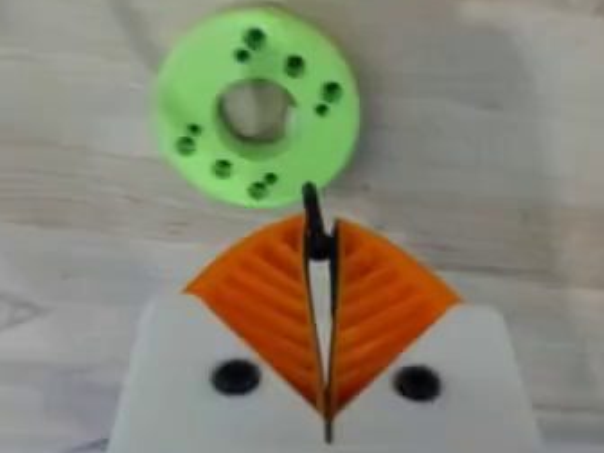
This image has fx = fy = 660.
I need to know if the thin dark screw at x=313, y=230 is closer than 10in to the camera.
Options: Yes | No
Yes
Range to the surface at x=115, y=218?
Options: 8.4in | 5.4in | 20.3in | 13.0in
13.0in
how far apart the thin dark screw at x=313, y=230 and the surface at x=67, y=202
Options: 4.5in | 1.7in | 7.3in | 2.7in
7.3in
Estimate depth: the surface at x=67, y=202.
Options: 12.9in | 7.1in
12.9in
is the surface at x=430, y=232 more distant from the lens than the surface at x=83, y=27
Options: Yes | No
Yes
